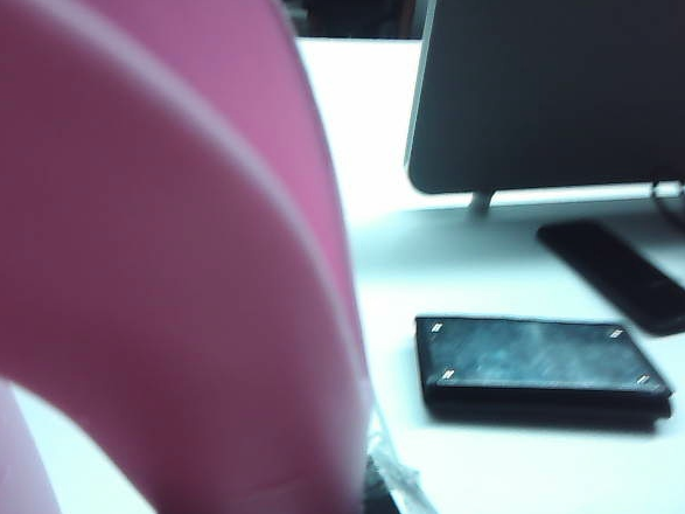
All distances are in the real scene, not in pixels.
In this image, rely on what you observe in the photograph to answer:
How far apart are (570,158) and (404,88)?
0.505 meters

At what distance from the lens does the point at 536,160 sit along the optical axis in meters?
0.605

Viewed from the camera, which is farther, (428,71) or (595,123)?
(595,123)

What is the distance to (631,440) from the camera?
372mm

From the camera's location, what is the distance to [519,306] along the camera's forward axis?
1.604 feet

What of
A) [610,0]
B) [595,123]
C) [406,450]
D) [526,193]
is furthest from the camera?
[526,193]

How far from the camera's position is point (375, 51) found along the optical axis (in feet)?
4.177

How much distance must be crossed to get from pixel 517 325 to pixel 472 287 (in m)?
0.091

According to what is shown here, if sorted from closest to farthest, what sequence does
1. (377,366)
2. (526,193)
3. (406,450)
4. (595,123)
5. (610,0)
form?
(406,450), (377,366), (610,0), (595,123), (526,193)

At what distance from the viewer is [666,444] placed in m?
0.371

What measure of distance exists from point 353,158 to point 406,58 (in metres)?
0.607

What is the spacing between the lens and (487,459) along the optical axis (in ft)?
1.152

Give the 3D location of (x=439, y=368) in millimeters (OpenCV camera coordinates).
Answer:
(69, 80, 380)

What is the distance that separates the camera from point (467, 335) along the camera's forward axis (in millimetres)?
408

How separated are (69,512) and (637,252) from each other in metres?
0.552

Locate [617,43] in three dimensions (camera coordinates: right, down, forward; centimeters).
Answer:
(27.2, -21.0, 52.8)

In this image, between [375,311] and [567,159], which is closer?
[375,311]

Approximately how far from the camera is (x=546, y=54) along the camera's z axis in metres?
0.522

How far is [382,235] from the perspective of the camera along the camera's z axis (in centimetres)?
57.7

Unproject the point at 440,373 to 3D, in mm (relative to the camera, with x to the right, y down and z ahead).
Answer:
(69, 82, 376)

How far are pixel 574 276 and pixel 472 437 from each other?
0.815ft

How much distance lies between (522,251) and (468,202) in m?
0.112

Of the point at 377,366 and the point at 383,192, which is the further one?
the point at 383,192
